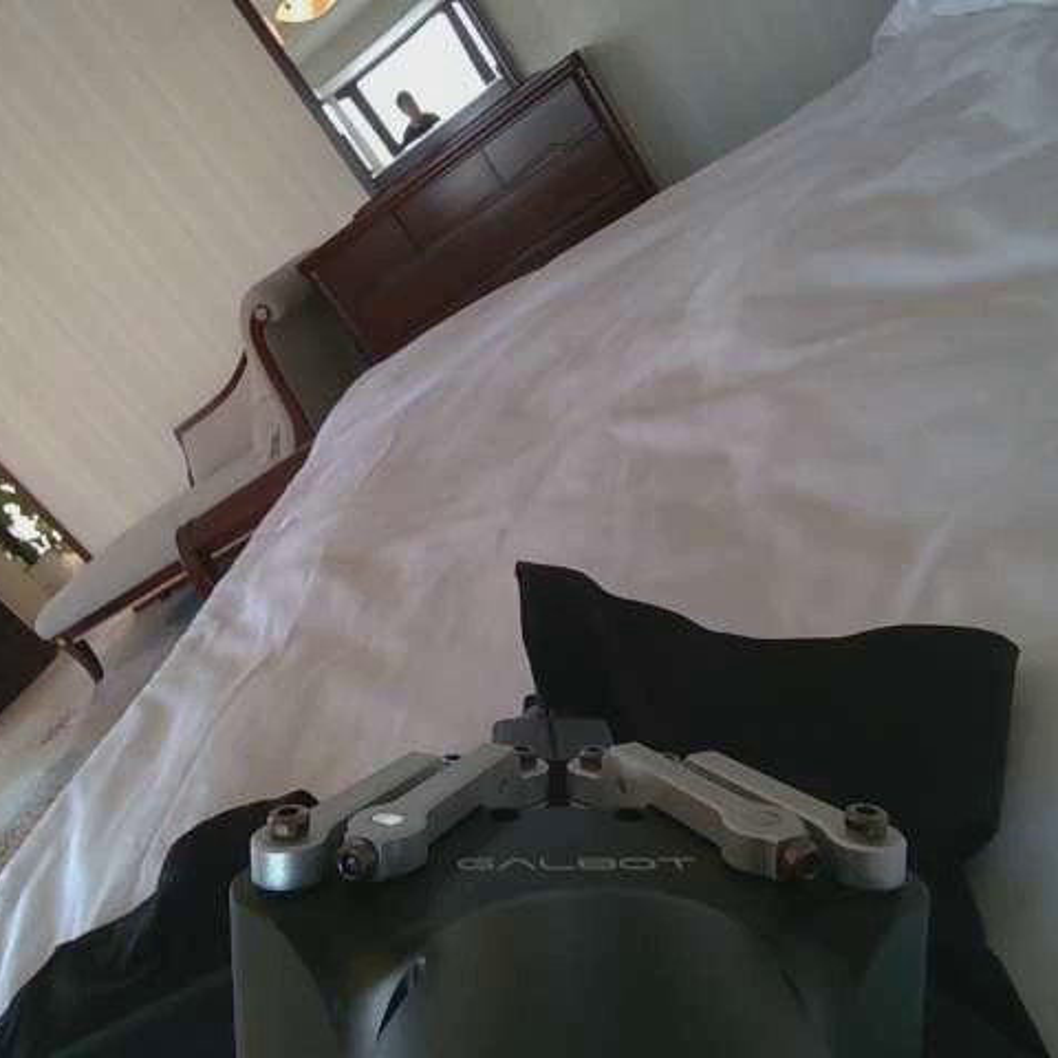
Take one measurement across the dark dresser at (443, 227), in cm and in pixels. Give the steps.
Real size ~ 113.1 cm
Edges: (329, 298), (616, 121)
Size in the image = sqrt((616 - 329)**2 + (298 - 121)**2) = 337 px
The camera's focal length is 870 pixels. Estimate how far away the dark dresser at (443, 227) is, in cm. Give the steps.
Distance = focal length * real size / size in the image = 870 * 113.1 / 337 = 292.0 cm
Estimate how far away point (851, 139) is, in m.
0.84
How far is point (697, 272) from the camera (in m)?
0.80
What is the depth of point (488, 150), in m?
2.75
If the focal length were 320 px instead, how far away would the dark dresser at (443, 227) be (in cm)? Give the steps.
Distance = focal length * real size / size in the image = 320 * 113.1 / 337 = 107.4 cm
